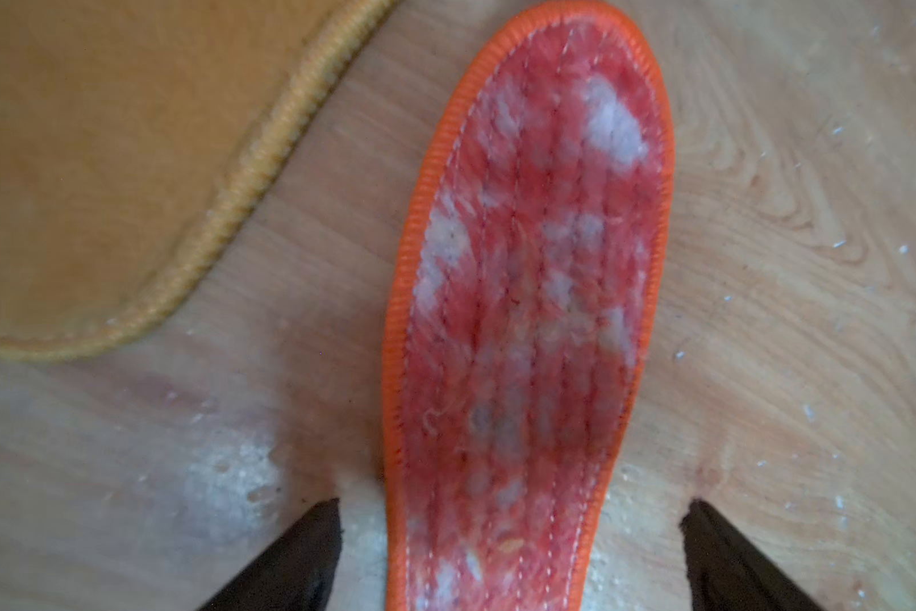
Prompt: How much approach distance remains between the fingertips and the mottled insole seen at (x=533, y=246)?
A. 3.1 cm B. 9.0 cm C. 5.3 cm D. 1.8 cm
Response: A

Prompt: wrist view, how much up or down to line the jaws with the mottled insole seen at (x=533, y=246)?
A. up 5.6 cm B. down 5.6 cm
Response: A

Prompt: How far across, left or right, is the mottled insole seen at (x=533, y=246) from the jaws in cm?
Response: Right 0.7 cm

